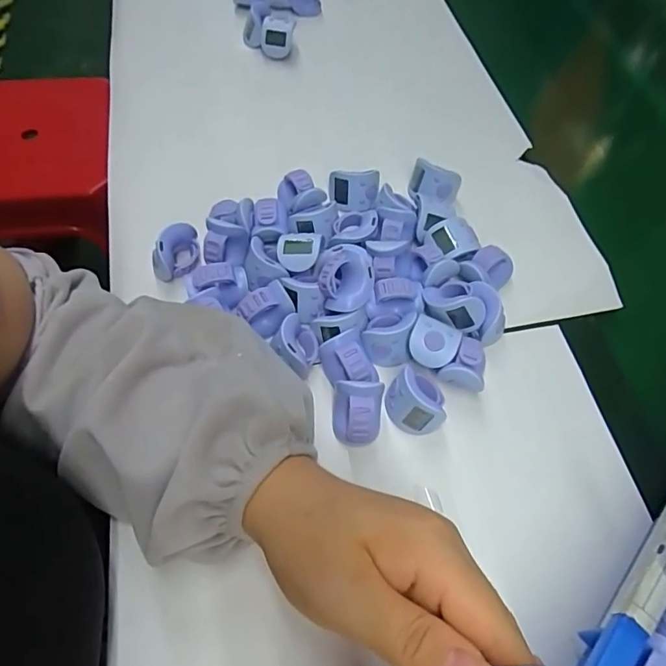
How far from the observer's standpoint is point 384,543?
18.4 cm

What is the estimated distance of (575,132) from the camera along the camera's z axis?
1728 millimetres

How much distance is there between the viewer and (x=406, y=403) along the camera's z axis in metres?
0.303

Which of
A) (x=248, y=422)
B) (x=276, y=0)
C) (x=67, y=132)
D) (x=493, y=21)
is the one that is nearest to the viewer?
(x=248, y=422)

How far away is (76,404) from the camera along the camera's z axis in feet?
0.794

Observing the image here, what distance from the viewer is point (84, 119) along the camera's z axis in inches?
31.25

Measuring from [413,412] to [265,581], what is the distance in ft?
0.411

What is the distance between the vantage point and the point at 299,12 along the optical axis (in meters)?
0.540

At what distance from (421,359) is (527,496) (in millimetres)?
108

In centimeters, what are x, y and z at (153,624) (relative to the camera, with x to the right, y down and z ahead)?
(-9.4, 15.3, 26.1)

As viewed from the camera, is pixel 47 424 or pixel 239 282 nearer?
pixel 47 424

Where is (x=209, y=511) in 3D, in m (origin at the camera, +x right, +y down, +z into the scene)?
(-0.054, 0.079, 0.219)

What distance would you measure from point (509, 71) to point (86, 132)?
0.968m

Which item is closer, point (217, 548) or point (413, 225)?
point (217, 548)

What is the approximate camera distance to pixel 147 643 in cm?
25.7

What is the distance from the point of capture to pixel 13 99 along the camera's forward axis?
830mm

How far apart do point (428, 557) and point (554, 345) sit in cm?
22.2

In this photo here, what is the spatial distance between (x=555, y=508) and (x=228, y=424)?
0.706 feet

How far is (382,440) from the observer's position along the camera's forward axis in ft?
1.036

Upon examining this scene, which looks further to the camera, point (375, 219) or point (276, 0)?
point (276, 0)

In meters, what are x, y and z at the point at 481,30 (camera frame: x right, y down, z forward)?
(0.322, -0.655, 1.073)

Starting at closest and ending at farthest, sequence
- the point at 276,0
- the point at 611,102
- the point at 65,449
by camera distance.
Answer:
the point at 65,449 < the point at 276,0 < the point at 611,102

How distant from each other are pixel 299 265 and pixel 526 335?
16.9 centimetres
